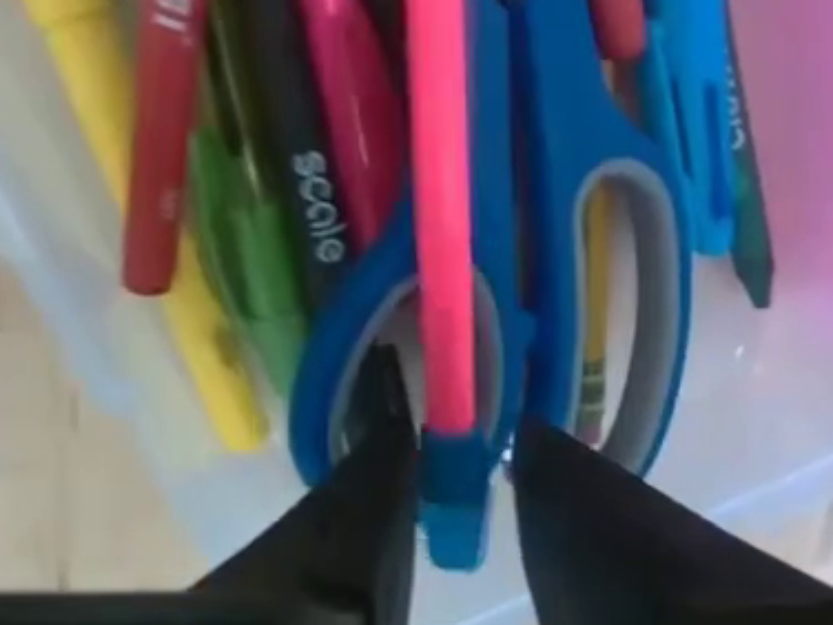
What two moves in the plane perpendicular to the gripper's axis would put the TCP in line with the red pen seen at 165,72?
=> Left 2 inches, up 2 inches.
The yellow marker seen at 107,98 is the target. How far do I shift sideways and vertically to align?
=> Left 2 inches, up 2 inches.
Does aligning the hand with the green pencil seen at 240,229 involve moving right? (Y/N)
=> N.
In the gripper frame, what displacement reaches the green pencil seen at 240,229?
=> Left 1 inch, up 1 inch, forward 1 inch.
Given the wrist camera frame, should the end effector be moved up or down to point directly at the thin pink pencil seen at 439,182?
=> Up.
